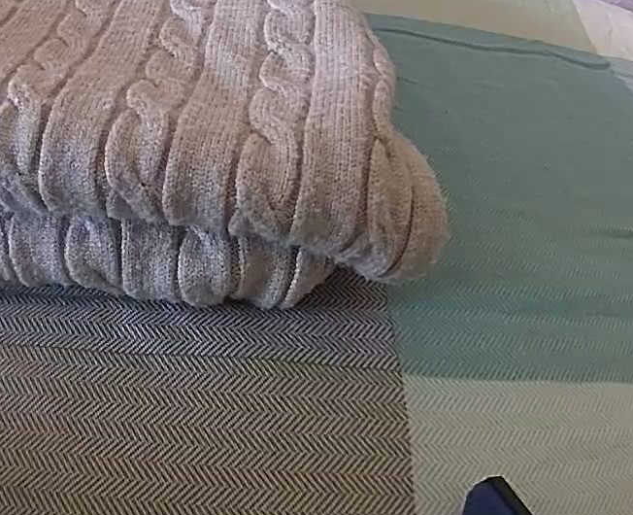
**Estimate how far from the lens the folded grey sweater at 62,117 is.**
Roughly 0.114m from the viewpoint.

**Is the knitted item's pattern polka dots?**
No, it's a cable knit.

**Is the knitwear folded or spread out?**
It's folded.

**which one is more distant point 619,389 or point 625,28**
The more distant is point 625,28.

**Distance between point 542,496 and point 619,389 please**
Around 0.044m.

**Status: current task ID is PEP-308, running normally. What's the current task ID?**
The current task ID is PEP-308.

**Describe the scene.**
A chunky knitted item in a pale greyish-beige lies at the upper left on a fabric surface. The fabric has large blocks of teal, pale green and dark herringbone weave. A small dark blue tip pokes in at the bottom edge.

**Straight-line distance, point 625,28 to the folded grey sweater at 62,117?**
Close to 0.358m.

